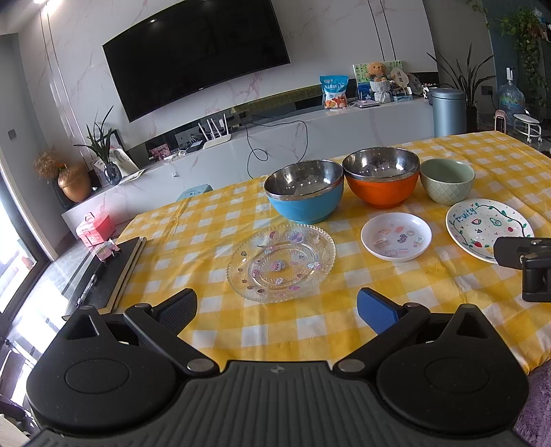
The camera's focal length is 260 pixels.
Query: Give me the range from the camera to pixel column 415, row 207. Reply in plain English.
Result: 1.2 ft.
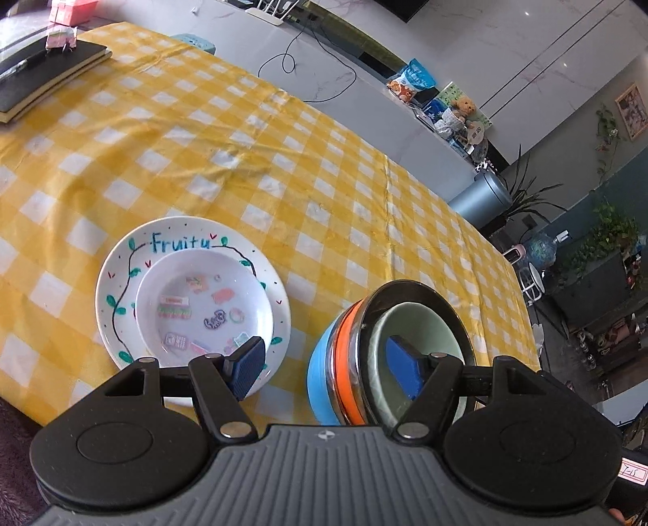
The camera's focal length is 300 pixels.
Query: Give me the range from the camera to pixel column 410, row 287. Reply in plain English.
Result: 0.7 ft.
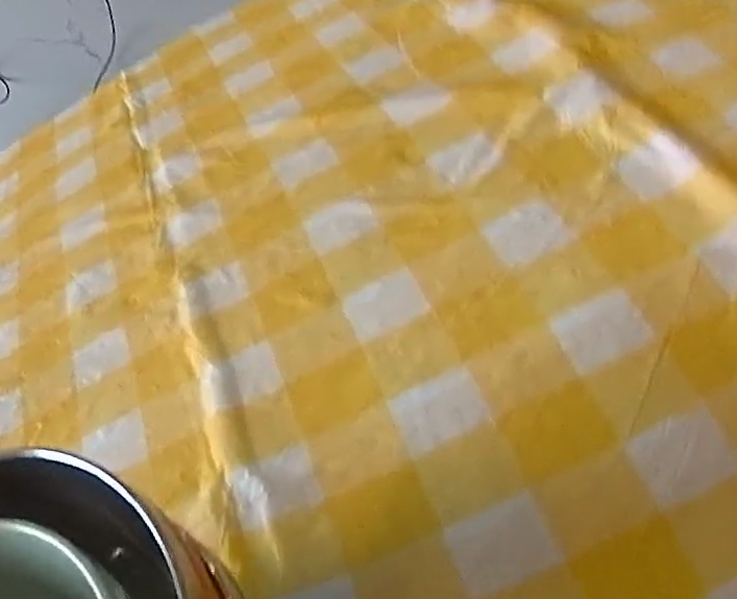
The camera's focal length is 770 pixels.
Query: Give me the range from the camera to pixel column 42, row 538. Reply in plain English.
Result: 0.5 ft.
